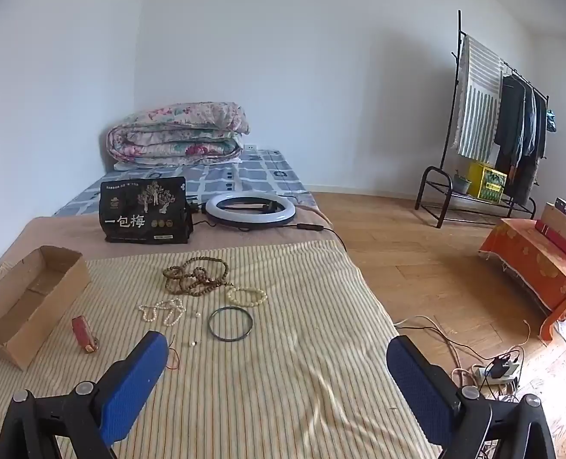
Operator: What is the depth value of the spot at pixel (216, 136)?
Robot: 124 cm
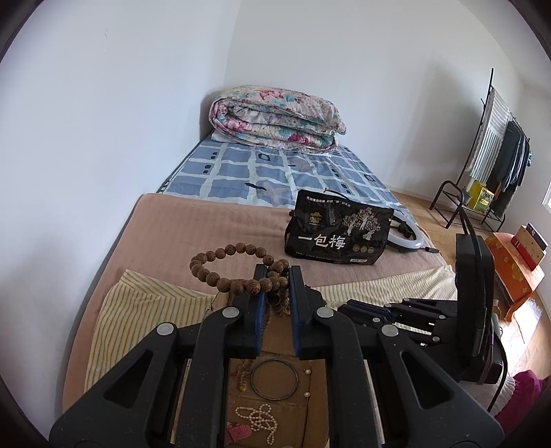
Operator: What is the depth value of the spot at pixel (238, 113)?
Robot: 97 cm
